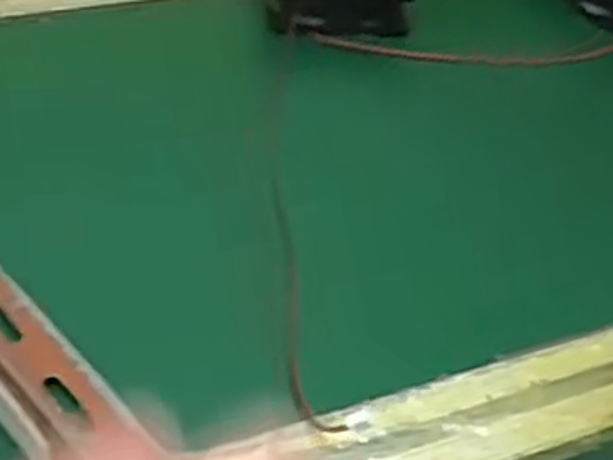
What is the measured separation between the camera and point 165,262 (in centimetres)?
63.4

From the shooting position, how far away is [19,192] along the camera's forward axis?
0.604 metres

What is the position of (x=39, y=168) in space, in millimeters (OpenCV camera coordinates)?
(-151, -34, 604)

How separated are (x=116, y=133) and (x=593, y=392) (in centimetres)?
32.3

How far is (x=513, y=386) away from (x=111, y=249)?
29.8cm

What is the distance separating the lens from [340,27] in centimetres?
59.8

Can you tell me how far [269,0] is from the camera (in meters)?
0.603

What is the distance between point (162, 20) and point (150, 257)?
138 millimetres

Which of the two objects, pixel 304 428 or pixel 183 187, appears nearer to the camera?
pixel 304 428

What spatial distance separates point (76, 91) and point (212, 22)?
0.281 feet

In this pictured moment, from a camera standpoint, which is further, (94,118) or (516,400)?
(94,118)

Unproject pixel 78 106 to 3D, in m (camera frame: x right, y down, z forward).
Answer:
(-0.129, -0.069, 0.604)

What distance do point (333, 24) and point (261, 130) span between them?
7.6 cm

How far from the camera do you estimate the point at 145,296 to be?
637 millimetres

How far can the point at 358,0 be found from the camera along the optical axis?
59.5 cm

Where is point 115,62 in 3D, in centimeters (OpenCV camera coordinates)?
(-10.8, -9.4, 60.3)

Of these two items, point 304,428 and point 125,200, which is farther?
point 125,200

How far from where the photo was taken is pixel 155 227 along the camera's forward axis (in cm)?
62.9

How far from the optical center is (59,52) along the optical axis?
0.594 m

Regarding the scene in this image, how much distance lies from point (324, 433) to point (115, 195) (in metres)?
0.282

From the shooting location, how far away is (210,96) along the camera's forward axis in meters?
0.619
